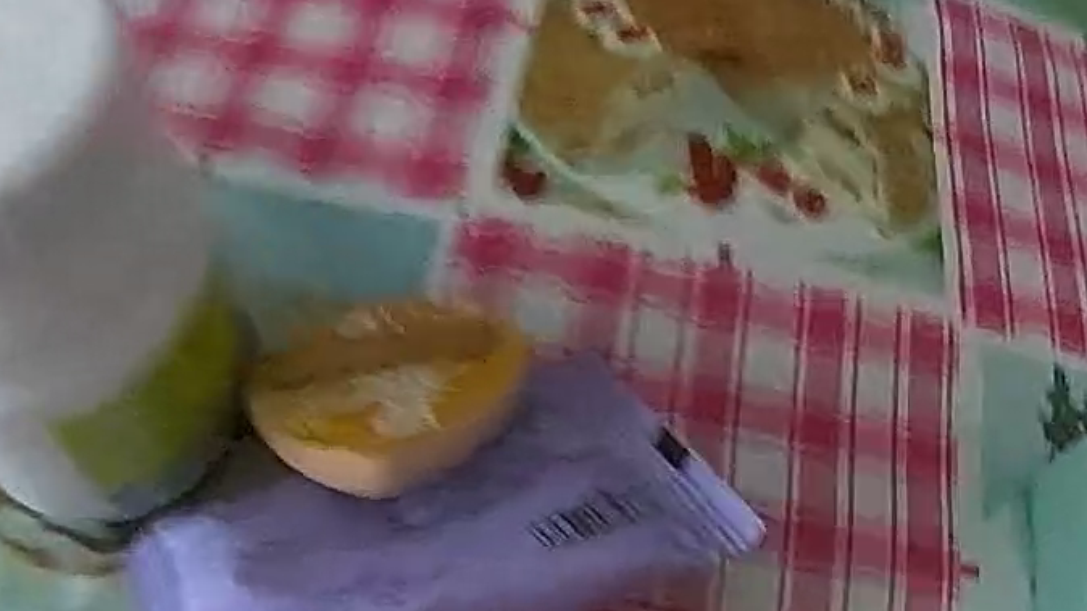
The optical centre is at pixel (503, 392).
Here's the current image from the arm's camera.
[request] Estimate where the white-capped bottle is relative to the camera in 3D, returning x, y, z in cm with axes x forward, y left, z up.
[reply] (10.6, 5.9, 2.3)
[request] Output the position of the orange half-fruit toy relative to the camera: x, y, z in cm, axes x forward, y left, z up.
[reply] (17.4, 2.0, 0.5)
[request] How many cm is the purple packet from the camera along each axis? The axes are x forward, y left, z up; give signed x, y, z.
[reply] (16.2, 1.5, -2.1)
